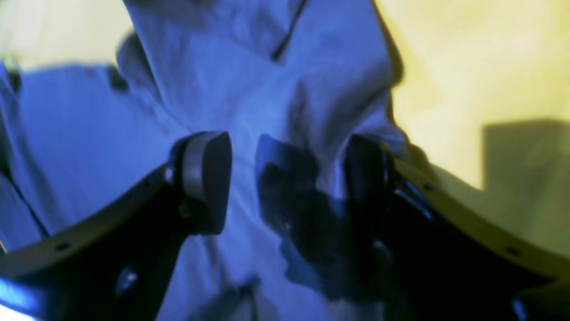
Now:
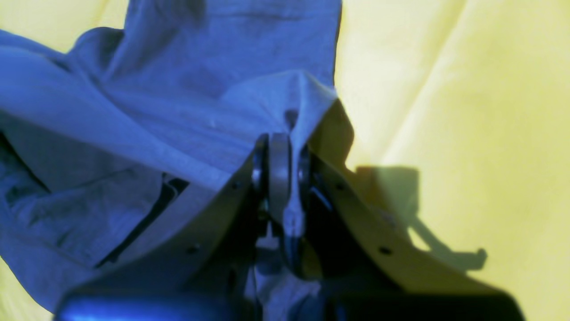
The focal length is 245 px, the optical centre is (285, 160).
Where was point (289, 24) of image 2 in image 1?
[303, 42]
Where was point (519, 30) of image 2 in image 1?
out of view
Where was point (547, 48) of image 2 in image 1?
out of view
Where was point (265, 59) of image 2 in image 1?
[282, 100]
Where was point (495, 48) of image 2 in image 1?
out of view
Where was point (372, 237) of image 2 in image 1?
on the gripper
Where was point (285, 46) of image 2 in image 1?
[304, 73]
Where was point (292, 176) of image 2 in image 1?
moved
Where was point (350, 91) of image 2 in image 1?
[427, 108]
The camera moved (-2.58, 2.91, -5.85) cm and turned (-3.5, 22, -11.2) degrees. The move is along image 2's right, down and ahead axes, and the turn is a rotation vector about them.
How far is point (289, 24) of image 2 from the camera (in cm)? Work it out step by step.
Match in image 1: (303, 42)
Lens distortion: small
Without the rotation = (303, 42) rotated by (3.5, -22, 11.2) degrees = (232, 16)
Disparity in x = 232 − 289 = -57 px
Pixels from centre = 232 − 285 = -53 px
Depth = (focal length × move right − pixels from centre × move ahead) ÷ disparity = (245 × (-2.58) − (-53) × (-5.85)) ÷ (-57) = (-632.1 − 310.05) ÷ (-57) = -942.15 ÷ (-57) = 16.5 cm
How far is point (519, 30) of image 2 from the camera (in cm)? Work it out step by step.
Match in image 1: out of view, so can't triangulate
Depth by eye ≈ 16.6 cm
